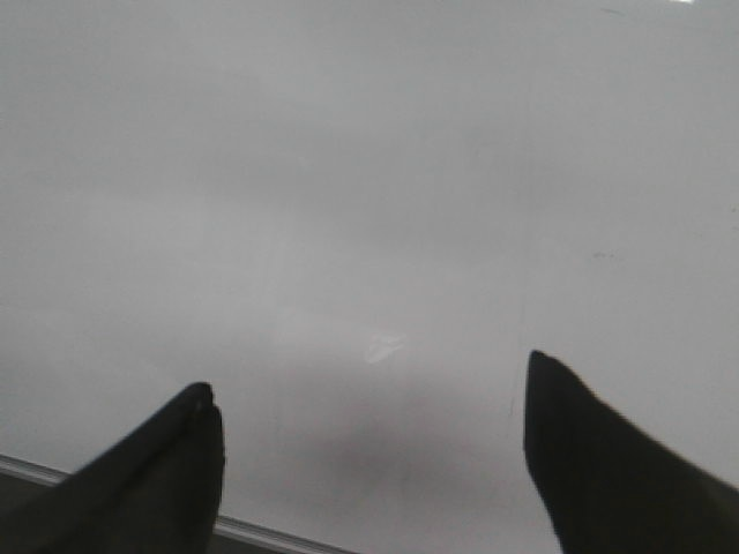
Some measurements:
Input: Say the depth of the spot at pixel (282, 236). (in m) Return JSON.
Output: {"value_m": 0.294}
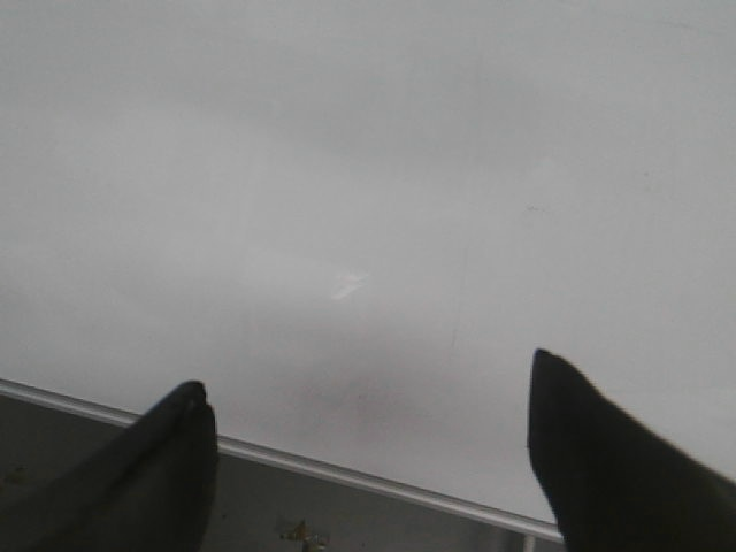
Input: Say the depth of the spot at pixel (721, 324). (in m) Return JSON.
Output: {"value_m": 0.313}
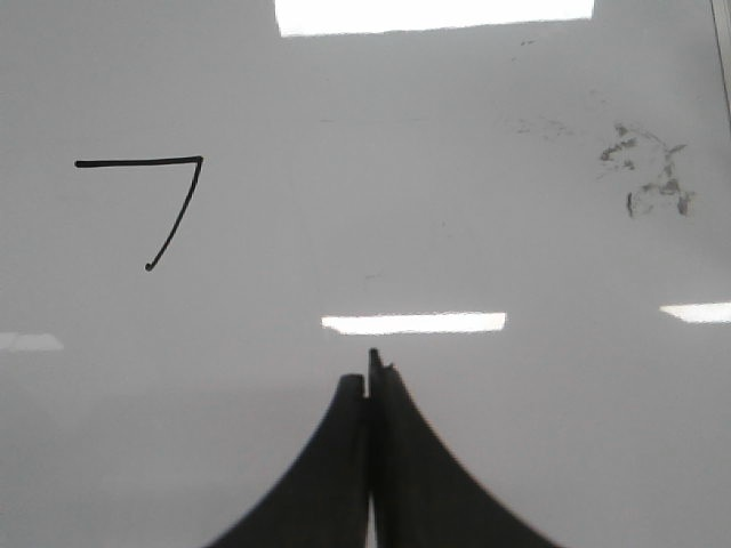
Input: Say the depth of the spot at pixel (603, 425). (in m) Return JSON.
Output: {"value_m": 0.318}
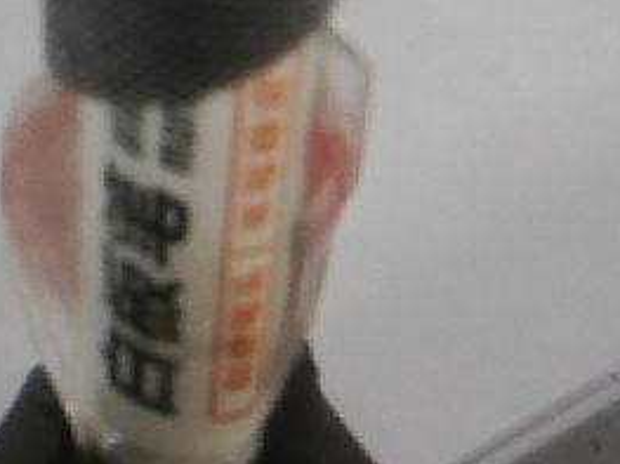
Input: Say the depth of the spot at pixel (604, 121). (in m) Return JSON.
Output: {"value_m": 0.315}
